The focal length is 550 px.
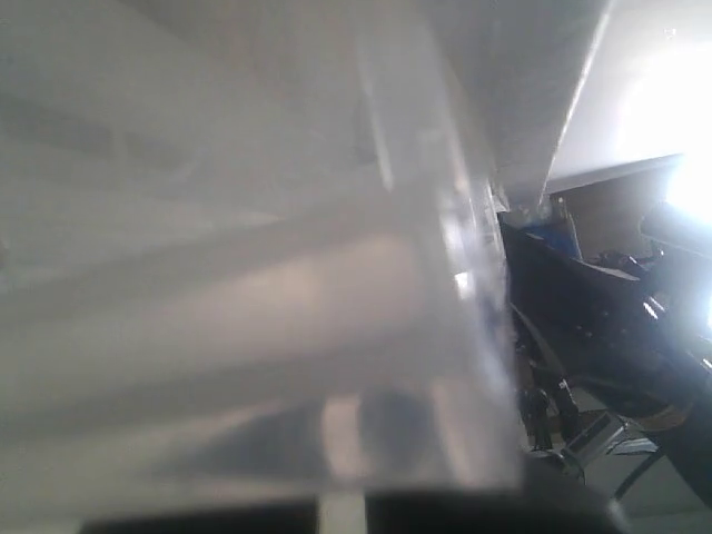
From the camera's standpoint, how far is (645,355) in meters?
0.269

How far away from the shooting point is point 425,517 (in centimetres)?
5.0

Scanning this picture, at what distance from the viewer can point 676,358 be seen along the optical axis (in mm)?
269

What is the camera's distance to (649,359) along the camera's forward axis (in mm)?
269
